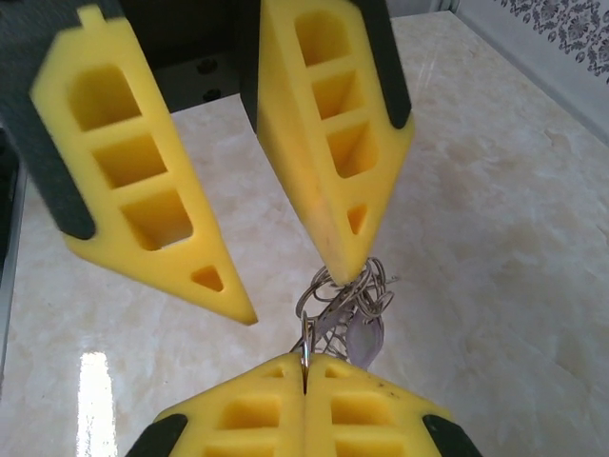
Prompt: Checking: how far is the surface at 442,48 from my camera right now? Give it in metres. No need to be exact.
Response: ~0.62 metres

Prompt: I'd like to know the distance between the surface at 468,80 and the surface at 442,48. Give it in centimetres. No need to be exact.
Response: ~10 centimetres

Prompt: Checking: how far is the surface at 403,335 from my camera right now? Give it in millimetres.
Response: ~329 millimetres

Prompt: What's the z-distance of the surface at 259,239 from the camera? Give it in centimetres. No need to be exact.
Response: ~38 centimetres

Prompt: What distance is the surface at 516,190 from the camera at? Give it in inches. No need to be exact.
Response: ~17 inches

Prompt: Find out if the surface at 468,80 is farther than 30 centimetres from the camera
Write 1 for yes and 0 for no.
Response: 1

